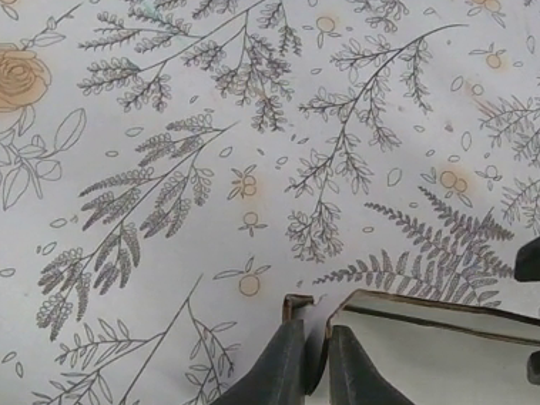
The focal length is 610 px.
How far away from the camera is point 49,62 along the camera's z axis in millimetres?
260

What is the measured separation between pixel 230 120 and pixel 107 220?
0.220 ft

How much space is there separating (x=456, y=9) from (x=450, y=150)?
8.6 cm

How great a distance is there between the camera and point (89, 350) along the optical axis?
21.6 centimetres

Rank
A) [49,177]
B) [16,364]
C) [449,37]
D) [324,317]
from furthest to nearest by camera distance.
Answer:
[449,37] → [49,177] → [16,364] → [324,317]

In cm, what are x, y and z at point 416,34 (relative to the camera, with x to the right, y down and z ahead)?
(7.4, -8.3, 30.9)

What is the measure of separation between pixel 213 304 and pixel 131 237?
4.0 centimetres

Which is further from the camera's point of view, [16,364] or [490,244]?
[490,244]

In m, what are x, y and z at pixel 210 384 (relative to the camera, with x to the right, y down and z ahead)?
(-0.021, 0.066, 0.219)

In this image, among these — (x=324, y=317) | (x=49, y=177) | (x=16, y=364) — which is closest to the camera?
(x=324, y=317)

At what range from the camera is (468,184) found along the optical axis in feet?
0.913

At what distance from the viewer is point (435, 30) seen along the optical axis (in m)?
0.312

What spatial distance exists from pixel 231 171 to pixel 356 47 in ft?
0.305

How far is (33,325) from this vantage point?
217mm

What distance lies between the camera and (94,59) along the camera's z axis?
0.265 m

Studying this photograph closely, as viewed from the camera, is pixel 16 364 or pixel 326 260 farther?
pixel 326 260

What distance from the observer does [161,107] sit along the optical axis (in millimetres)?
262

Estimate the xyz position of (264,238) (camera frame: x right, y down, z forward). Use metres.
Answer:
(-0.002, 0.015, 0.247)

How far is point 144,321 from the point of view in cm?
22.4

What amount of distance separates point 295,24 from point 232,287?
13.1 centimetres

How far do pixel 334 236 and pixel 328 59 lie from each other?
8.8cm

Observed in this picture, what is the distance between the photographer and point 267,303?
9.28 inches

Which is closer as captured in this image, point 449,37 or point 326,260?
point 326,260
